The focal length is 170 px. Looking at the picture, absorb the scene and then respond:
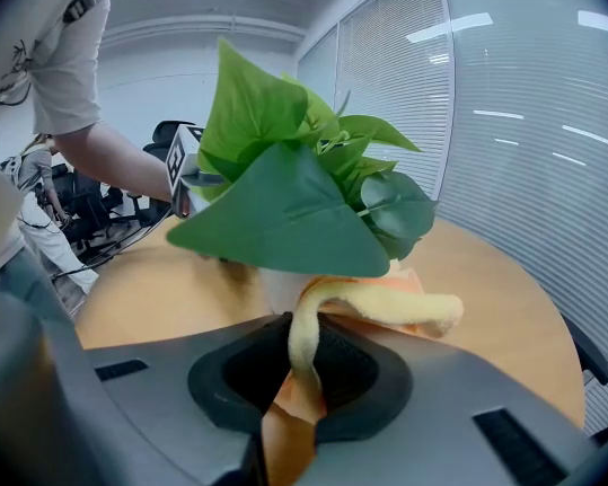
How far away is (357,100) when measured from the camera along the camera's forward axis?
1012 mm

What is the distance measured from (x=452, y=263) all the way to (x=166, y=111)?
315.7cm

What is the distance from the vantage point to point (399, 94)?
0.707m

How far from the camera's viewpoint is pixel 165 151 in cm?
87.0

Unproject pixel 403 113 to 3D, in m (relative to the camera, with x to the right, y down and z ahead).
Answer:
(0.575, -0.732, 0.735)

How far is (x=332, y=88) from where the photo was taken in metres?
1.220

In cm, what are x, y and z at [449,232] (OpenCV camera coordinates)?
(47.3, -2.4, 45.6)

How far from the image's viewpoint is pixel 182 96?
154.8cm

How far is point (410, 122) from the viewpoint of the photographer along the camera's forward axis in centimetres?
71.7

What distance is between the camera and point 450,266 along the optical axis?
286 millimetres

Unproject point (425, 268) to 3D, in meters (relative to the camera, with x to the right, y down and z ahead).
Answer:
(0.227, 0.052, 0.280)

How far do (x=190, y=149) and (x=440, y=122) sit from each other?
3.313 feet

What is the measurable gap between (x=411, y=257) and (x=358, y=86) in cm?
138.7

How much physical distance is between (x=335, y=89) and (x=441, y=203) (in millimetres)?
1361

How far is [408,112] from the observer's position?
0.701 m

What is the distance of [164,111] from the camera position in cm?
154.6
